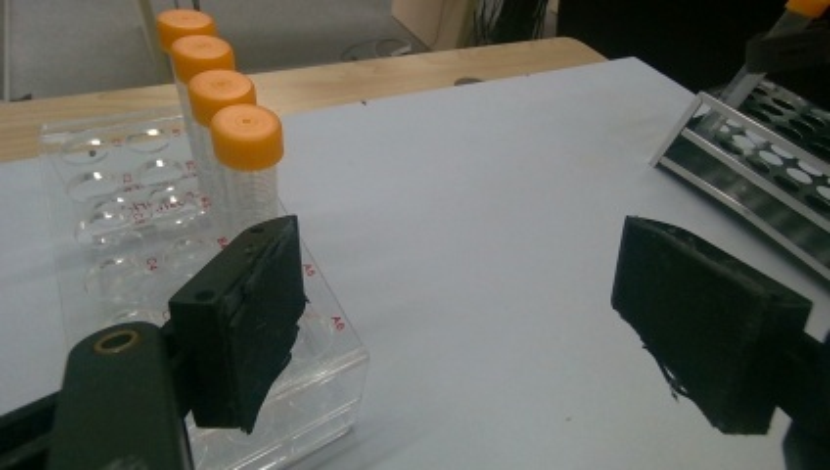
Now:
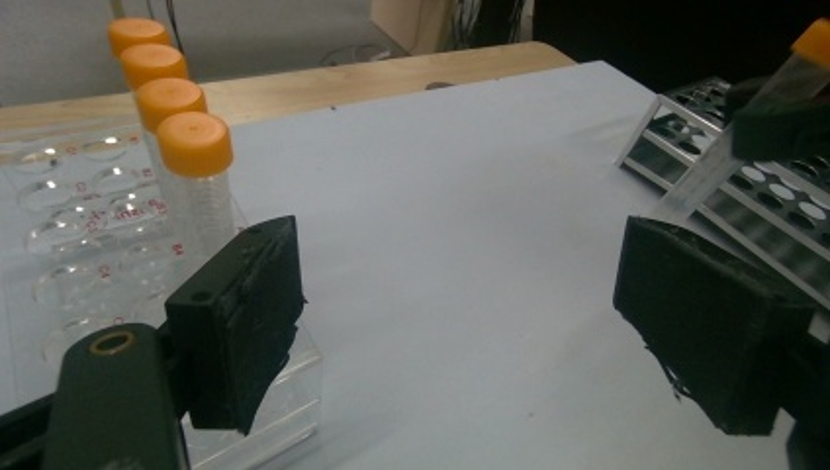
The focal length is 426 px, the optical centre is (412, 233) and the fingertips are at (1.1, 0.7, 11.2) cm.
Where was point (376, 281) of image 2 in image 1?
[411, 278]
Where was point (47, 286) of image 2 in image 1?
[97, 277]
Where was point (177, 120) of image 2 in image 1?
[230, 112]
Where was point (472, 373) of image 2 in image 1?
[506, 373]
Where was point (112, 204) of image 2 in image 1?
[153, 196]
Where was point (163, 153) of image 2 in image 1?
[215, 146]
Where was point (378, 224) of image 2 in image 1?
[410, 220]
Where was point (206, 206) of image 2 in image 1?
[251, 200]
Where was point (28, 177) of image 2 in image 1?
[75, 167]
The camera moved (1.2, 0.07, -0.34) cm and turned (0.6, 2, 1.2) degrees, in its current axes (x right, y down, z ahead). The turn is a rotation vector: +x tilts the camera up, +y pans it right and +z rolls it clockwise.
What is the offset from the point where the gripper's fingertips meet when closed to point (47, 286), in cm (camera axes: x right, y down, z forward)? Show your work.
Match in image 1: (97, 277)
Lens distortion: small
With the camera's turn undone = (97, 277) rotated by (-0.6, -2, -1.2) degrees = (74, 290)
Parallax in x = 74 - 47 = 27 px
Pixels from centre = 74 - 412 = -338 px
Depth = (focal length × move right - pixels from centre × move ahead) / parallax = (426 × 1.2 - (-338) × (-0.34)) / 27 = (511.2 - 114.92) / 27 = 396.28 / 27 = 14.7 cm
Right of the camera = (x - centre x) × depth / focal length = (47 - 412) × 14.7 / 426 = -12.6 cm
Down from the camera = (y - centre y) × depth / focal length = (286 - 233) × 14.7 / 426 = 1.8 cm
Offset = (right, down, depth) - fingertips = (-12.6, 1.8, 14.7) - (1.1, 0.7, 11.2) = (-13.7, 1.1, 3.5) cm
Would closing now pinch that exact spot? no
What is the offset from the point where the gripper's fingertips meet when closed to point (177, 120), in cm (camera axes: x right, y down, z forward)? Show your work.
Match in image 1: (230, 112)
Lens distortion: small
With the camera's turn undone = (230, 112) rotated by (-0.6, -2, -1.2) degrees = (210, 119)
Parallax in x = 210 - 177 = 33 px
Pixels from centre = 210 - 412 = -202 px
Depth = (focal length × move right - pixels from centre × move ahead) / parallax = (426 × 1.2 - (-202) × (-0.34)) / 33 = (511.2 - 68.68) / 33 = 442.52 / 33 = 13.4 cm
Right of the camera = (x - centre x) × depth / focal length = (177 - 412) × 13.4 / 426 = -7.4 cm
Down from the camera = (y - centre y) × depth / focal length = (120 - 233) × 13.4 / 426 = -3.6 cm
Offset = (right, down, depth) - fingertips = (-7.4, -3.6, 13.4) - (1.1, 0.7, 11.2) = (-8.5, -4.3, 2.2) cm
Would closing now pinch that exact spot? no
